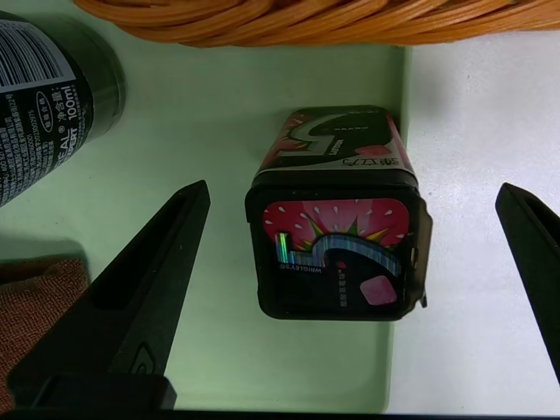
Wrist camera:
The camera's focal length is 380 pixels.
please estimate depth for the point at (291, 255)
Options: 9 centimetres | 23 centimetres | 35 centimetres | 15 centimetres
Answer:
9 centimetres
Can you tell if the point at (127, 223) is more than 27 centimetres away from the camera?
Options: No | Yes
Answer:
No
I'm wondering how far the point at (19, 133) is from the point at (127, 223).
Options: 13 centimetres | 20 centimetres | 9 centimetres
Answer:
9 centimetres
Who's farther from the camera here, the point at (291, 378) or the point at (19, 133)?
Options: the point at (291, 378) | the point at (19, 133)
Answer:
the point at (291, 378)
